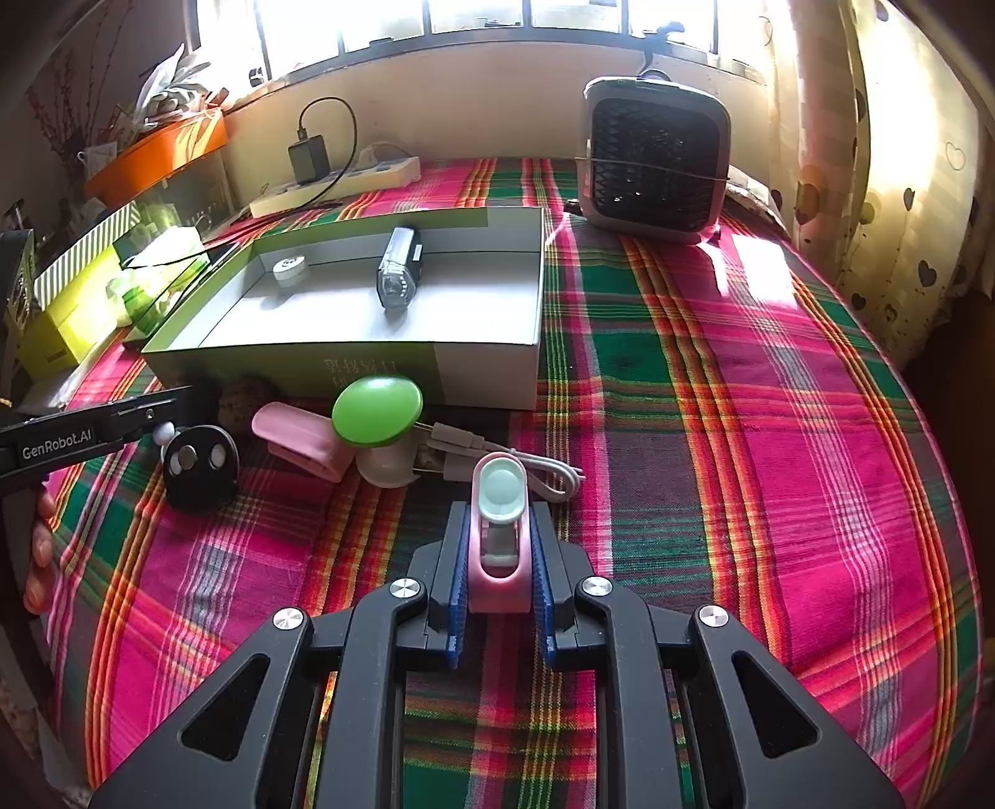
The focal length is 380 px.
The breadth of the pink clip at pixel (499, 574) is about 17 mm.
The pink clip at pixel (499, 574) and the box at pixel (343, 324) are 175 mm apart.
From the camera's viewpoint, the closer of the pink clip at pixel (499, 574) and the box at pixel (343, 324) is the pink clip.
